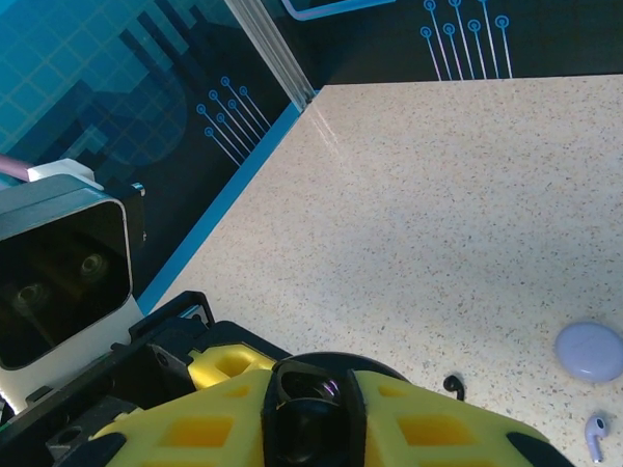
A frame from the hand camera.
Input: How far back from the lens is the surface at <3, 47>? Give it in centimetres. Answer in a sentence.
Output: The surface at <3, 47> sits about 53.7 centimetres away.
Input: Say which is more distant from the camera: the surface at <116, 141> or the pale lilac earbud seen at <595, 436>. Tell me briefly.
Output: The surface at <116, 141>, by depth.
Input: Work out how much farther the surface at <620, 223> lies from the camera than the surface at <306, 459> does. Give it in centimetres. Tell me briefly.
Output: By about 30.3 centimetres.
